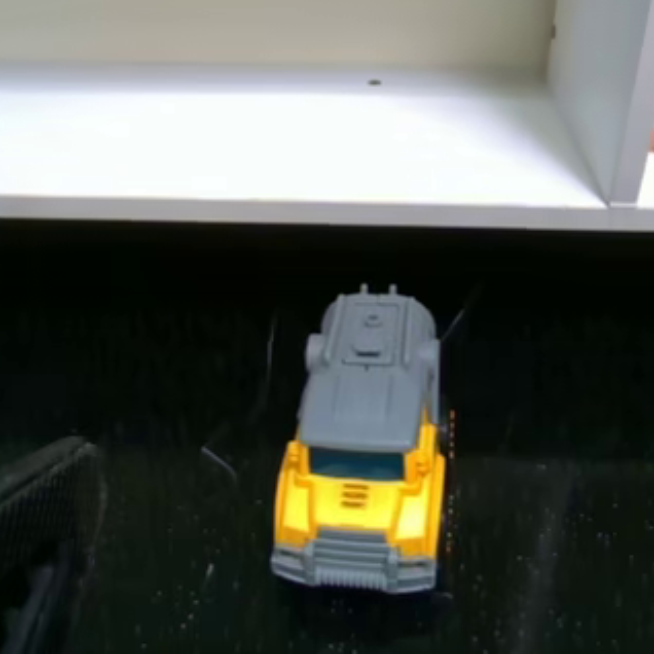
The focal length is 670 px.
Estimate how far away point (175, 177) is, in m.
0.316
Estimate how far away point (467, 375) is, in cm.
34.6
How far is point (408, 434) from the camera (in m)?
0.221
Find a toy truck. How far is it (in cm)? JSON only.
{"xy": [360, 486], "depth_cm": 22.4}
